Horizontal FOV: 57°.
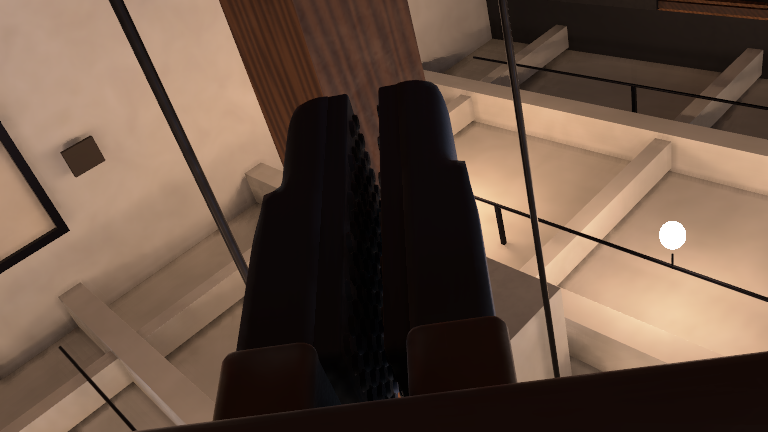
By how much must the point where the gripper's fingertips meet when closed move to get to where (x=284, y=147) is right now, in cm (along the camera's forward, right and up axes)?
(203.8, -30.8, 20.3)

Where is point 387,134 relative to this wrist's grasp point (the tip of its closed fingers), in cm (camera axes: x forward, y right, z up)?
(-2.3, 0.0, 0.4)

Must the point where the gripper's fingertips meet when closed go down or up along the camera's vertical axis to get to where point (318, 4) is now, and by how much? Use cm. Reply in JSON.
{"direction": "up", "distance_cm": 51.5}

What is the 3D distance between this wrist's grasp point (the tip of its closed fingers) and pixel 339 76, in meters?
1.756

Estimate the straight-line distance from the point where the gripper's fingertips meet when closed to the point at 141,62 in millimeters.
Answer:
1601

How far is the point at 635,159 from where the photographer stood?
4.761 metres

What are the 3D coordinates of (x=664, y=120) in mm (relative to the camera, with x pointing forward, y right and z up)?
(4960, 1986, 676)

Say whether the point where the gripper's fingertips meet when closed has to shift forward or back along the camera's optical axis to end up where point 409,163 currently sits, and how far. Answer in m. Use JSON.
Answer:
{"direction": "back", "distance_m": 0.030}

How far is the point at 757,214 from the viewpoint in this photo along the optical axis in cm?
441.8

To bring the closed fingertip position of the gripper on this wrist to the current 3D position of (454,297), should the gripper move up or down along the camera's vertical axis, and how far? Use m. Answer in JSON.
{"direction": "down", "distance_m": 0.018}

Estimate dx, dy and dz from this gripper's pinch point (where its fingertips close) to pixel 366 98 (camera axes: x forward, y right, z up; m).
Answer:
(1.803, -0.049, 0.316)

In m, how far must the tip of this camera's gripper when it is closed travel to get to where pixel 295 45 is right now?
1.722

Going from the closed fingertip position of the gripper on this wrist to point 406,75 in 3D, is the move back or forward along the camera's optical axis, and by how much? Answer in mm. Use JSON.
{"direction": "forward", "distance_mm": 1883}

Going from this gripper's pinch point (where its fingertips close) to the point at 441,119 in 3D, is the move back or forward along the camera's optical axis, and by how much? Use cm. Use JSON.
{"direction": "back", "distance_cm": 2.3}

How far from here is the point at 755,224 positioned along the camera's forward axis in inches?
171.35

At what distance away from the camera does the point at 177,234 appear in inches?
218.40

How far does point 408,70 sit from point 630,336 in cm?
215.9

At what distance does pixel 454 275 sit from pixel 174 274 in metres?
5.602

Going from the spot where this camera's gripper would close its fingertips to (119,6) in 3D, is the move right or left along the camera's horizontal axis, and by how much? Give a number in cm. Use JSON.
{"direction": "left", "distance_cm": 57.4}

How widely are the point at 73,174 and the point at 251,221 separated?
1.467 m
